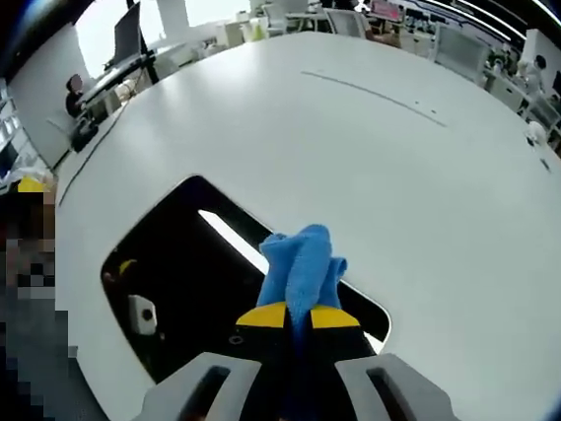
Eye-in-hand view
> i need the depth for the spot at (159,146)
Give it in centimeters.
25.9 centimeters
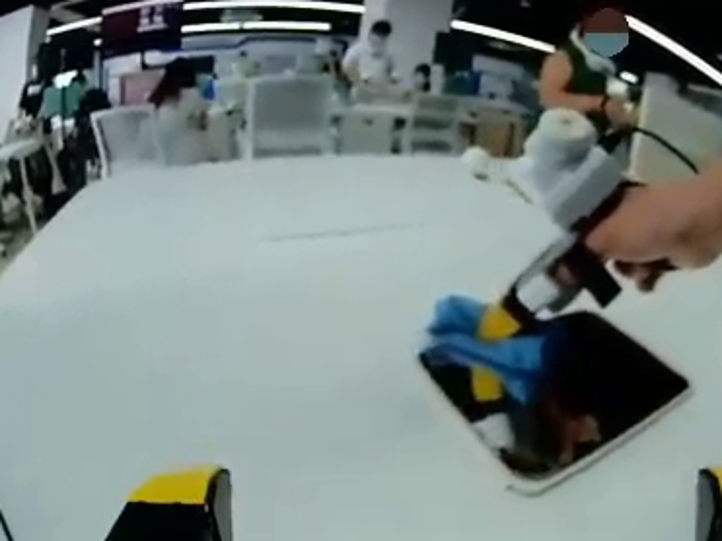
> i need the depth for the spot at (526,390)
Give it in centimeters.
30.1 centimeters
